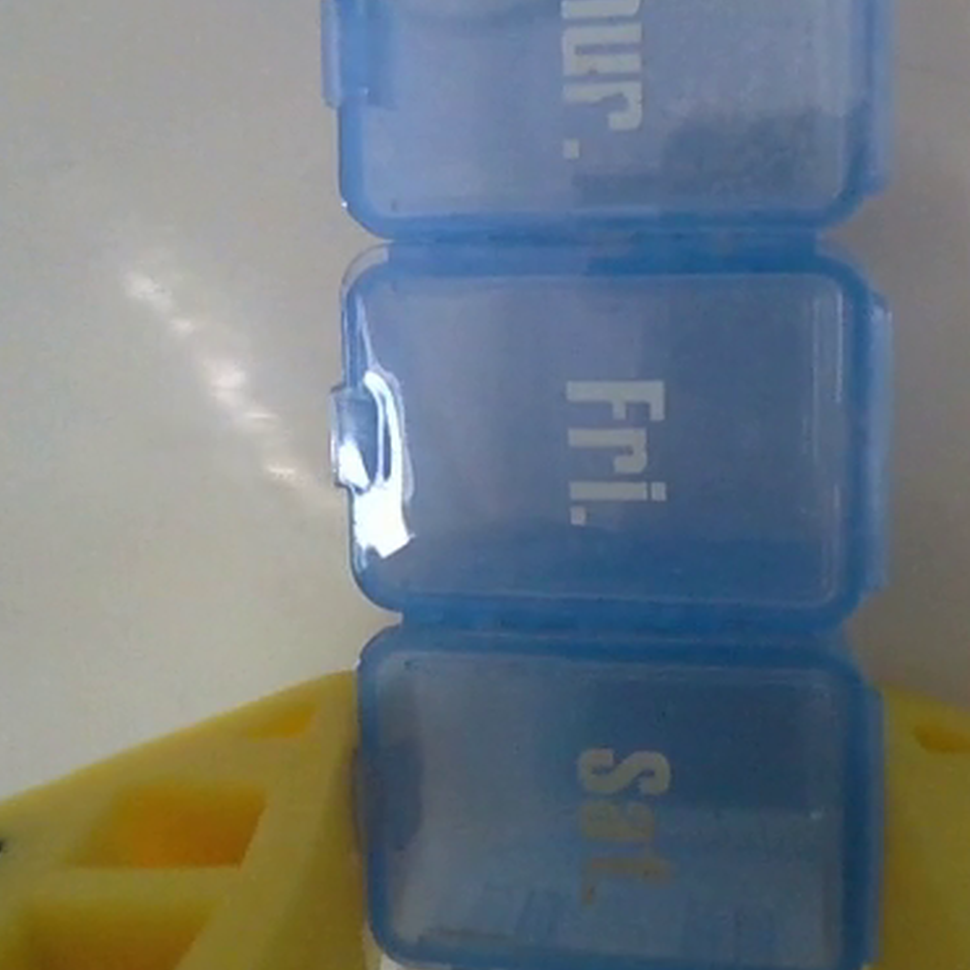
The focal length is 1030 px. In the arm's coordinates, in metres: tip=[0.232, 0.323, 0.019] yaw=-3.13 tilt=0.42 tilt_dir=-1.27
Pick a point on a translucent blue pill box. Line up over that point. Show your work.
Translucent blue pill box: at (593, 27)
Going straight down, the gripper lands at: (622, 733)
Offset right in the picture ≈ 0.000 m
Offset up in the picture ≈ 0.059 m
Picture right, in the arm's axes = (cos(yaw), sin(yaw)) = (cos(-3.13), sin(-3.13)) = (-1.000, -0.012)
Picture up, in the arm's axes = (-sin(yaw), cos(yaw)) = (0.012, -1.000)
Move = offset right × picture right + offset up × picture up = 0.000 × (-1.000, -0.012) + 0.059 × (0.012, -1.000) = (0.001, -0.059) m
Goal = tip + move = (0.232, 0.323) + (0.001, -0.059) = (0.233, 0.264) m
Distance to move = √(0.001² + (-0.059)²) = 0.059 m
Lined up to begin with (within 0.02 m)? 0.059 ≥ 0.02, so no
